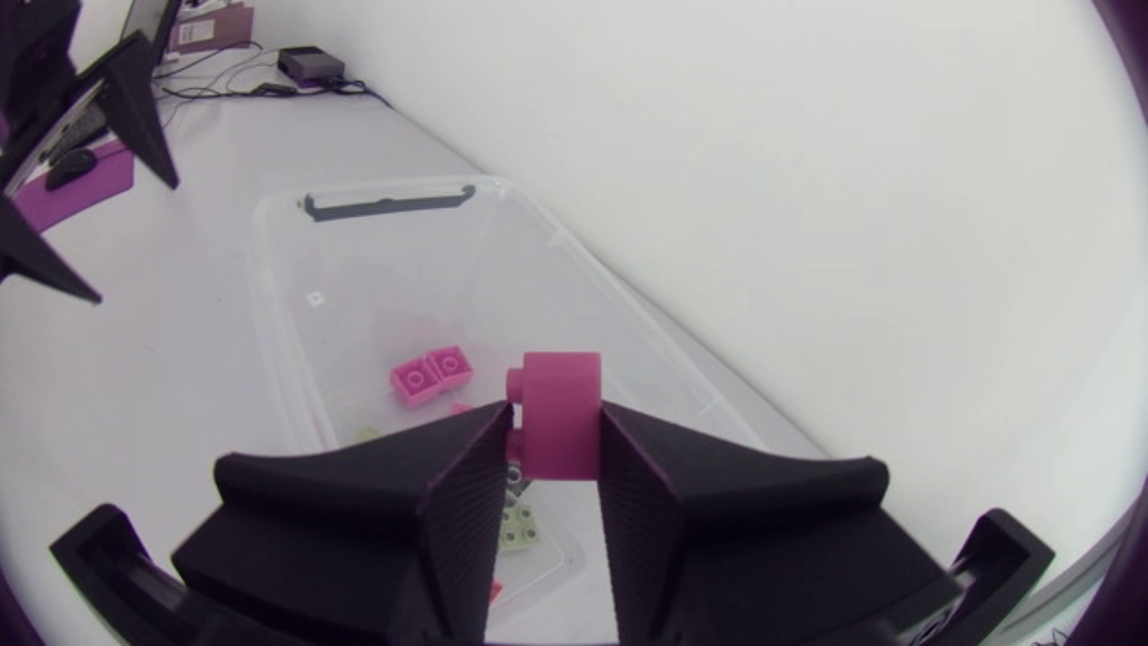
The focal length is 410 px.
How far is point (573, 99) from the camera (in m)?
0.535
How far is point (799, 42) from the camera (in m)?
0.333
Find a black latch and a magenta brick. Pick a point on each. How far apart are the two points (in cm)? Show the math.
Black latch: pixel (386, 201), depth ≈ 24.0 cm
Magenta brick: pixel (560, 417), depth ≈ 9.9 cm
Offset in the image plane ≈ 14.4 cm
Depth offset = 24.0 - 9.9 = 14.1 cm
Straight-line distance = √(offset in the image plane² + depth offset²) = √(14.4² + 14.1²) = 20.2 cm
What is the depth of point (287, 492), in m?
0.036
